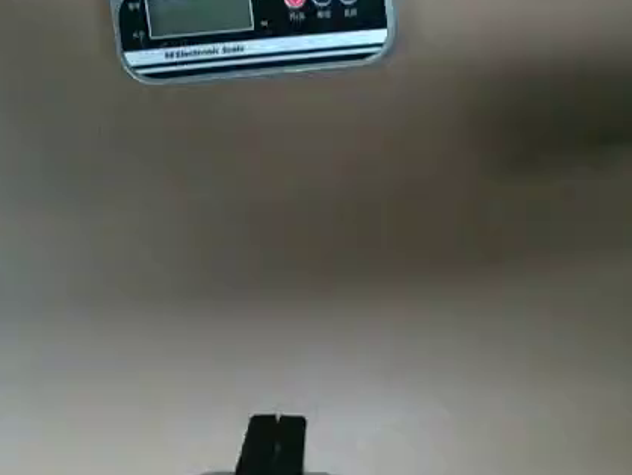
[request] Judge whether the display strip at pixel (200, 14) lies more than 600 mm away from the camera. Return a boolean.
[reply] false
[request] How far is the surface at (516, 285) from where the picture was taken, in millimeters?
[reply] Looks like 359 mm.
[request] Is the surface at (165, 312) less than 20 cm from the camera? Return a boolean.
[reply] false
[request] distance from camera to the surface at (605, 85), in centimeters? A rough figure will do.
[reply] Close to 36 cm.
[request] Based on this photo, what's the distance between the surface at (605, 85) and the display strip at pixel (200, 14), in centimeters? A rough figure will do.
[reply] About 24 cm.
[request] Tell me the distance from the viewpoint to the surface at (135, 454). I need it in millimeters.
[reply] I'd estimate 336 mm.
